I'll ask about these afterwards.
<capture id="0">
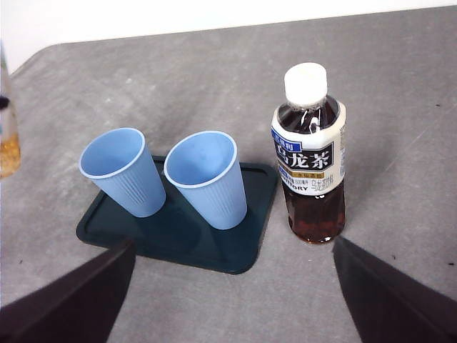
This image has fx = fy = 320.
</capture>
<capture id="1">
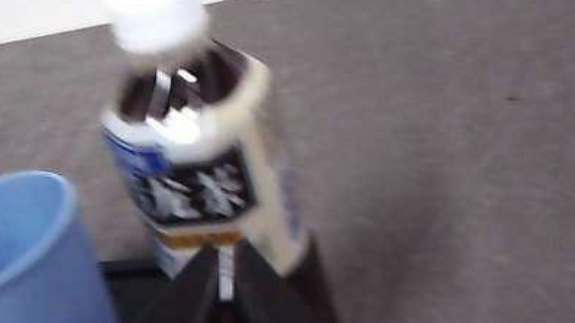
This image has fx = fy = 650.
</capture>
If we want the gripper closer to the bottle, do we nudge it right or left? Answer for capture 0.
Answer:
right
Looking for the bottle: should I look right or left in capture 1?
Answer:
left
